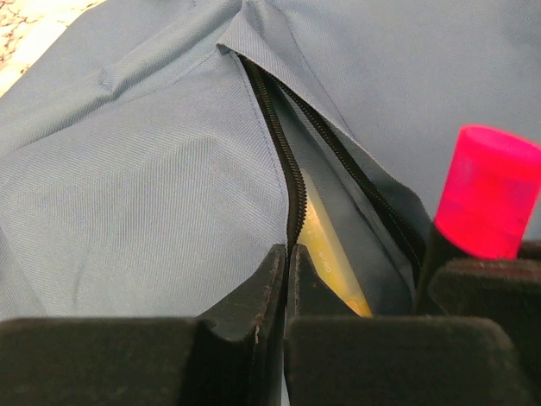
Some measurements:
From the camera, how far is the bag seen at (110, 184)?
About 19.1 cm

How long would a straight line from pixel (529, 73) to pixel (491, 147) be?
About 16.9 cm

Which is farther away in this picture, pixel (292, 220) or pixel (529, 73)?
Pixel (529, 73)

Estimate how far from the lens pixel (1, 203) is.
About 20.4 cm

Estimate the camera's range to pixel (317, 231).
About 19.5 cm

